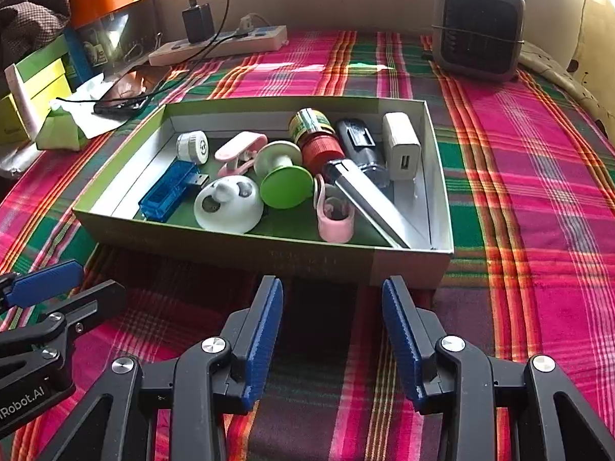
[request] Hey, how wide's the white charger seen at column 403, row 150?
[reply] Around 0.023 m.
[request] Distance of the white charger seen at column 403, row 150 relative to the box seen at column 262, row 114?
[reply] Around 0.128 m.
[request] Which object, the plaid cloth seen at column 566, row 268 or the box seen at column 262, row 114, has more distance to the camera?
[reply] The box.
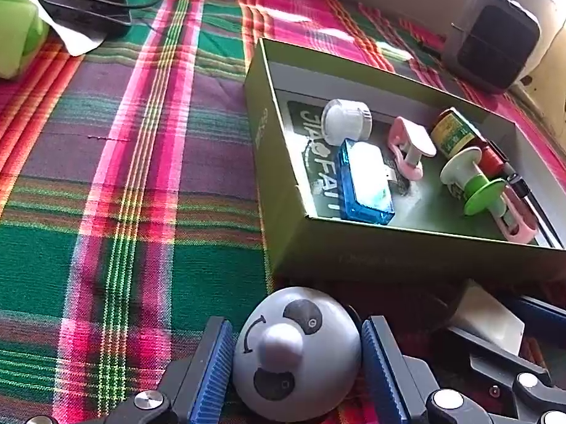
[request] Hey, how wide's the grey dome-shaped panda-face toy?
[reply] Around 0.039 m.
[request] Distance of the grey dome-shaped panda-face toy seen at column 296, row 354 relative to the green shallow box seen at column 430, row 242?
[reply] Around 0.073 m.
[request] Which object, the grey dome-shaped panda-face toy or the green shallow box seen at column 430, row 242, has more distance to the camera?
[reply] The green shallow box.
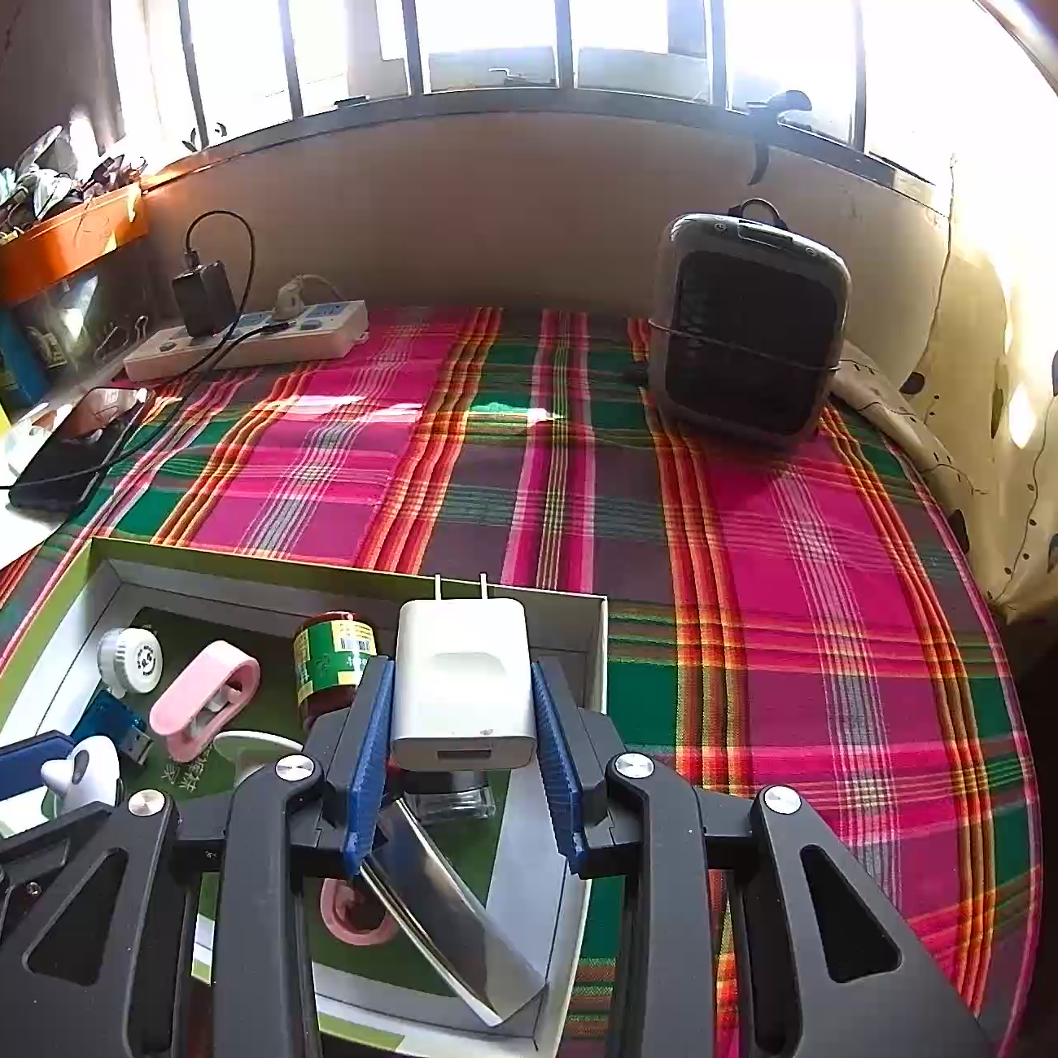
[request] Hey, how wide's the white USB wall charger?
[reply] Around 0.030 m.
